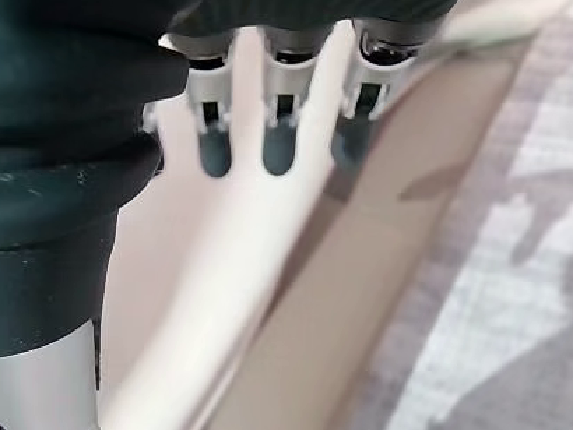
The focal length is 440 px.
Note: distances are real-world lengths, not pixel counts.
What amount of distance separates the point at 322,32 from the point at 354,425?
0.49 m

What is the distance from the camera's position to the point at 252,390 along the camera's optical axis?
12.49 inches

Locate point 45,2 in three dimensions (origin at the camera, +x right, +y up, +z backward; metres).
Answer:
(-0.023, 0.020, -0.042)

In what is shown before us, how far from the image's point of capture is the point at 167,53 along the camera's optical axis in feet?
0.21

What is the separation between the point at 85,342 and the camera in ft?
0.19

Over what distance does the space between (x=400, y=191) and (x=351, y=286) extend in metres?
0.10

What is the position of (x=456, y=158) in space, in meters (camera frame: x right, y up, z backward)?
(0.156, 0.050, -0.462)

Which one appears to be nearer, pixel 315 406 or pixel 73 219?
pixel 73 219

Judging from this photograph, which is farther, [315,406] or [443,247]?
[443,247]

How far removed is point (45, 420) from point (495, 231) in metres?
0.69

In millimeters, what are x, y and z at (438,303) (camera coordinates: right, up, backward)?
(195, -118, -608)

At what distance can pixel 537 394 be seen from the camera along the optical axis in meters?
0.54

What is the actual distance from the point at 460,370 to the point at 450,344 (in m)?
0.03

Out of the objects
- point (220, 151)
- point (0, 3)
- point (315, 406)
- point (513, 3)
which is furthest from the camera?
point (513, 3)

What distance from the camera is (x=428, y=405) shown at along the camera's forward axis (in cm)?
53.6

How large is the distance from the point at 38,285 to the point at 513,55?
23.30 inches

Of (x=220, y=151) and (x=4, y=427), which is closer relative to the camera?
(x=4, y=427)

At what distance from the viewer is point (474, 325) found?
590 mm

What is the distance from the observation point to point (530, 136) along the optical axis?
29.56 inches

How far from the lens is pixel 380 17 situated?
129 millimetres

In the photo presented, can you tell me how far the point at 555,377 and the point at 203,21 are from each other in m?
0.59

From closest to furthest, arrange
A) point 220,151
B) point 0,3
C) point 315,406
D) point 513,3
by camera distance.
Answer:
point 0,3
point 220,151
point 315,406
point 513,3

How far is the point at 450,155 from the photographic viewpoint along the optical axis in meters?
0.46
